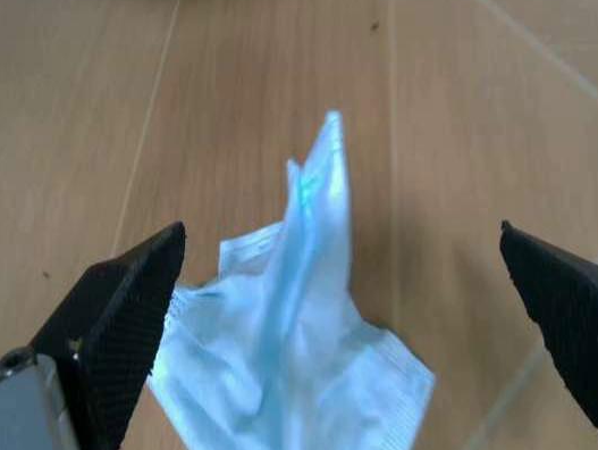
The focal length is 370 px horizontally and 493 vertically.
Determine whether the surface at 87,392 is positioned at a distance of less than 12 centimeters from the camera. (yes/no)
Yes
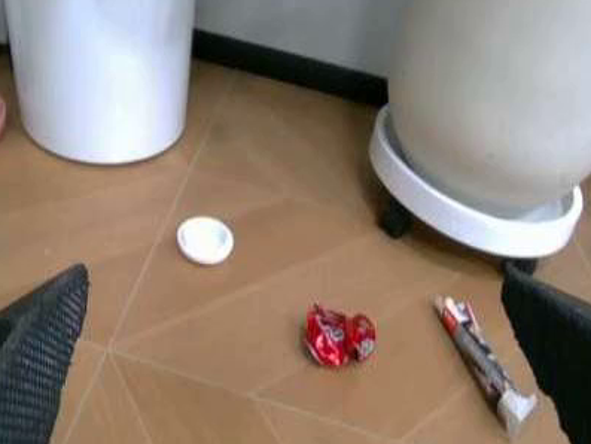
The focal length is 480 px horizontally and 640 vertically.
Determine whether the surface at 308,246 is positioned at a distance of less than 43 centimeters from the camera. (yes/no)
No
